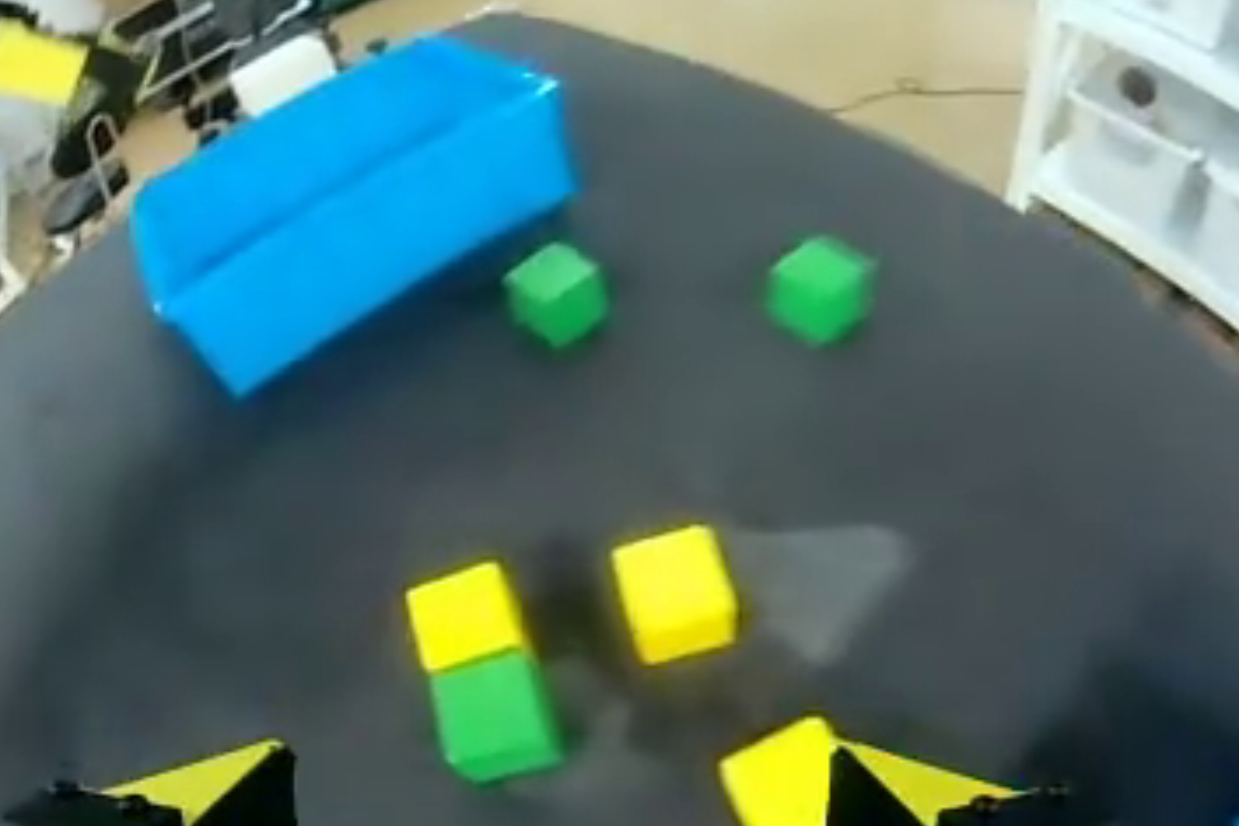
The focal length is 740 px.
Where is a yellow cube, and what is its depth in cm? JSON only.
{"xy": [677, 589], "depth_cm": 22.0}
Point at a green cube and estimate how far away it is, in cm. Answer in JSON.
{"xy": [824, 278], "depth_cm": 28.6}
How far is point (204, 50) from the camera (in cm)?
289.0
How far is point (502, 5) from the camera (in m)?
2.530
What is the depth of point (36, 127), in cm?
295.4
